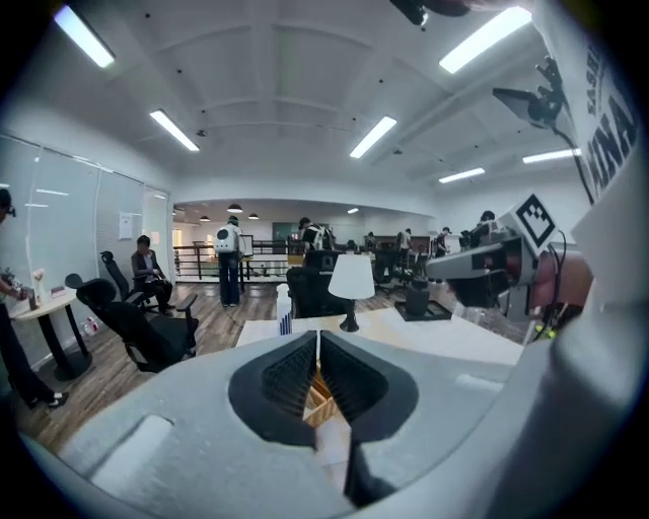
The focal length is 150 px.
If you stretched a string from the surface at (x=360, y=170) straight to the surface at (x=427, y=161), how long would it be?
Answer: Close to 1.94 m.
How far does the surface at (x=427, y=161) lie from the point of view of this shot?
Answer: 3.33 m from the camera.
At what distance from the camera does the surface at (x=185, y=261) appear?
Answer: About 3.39 m.
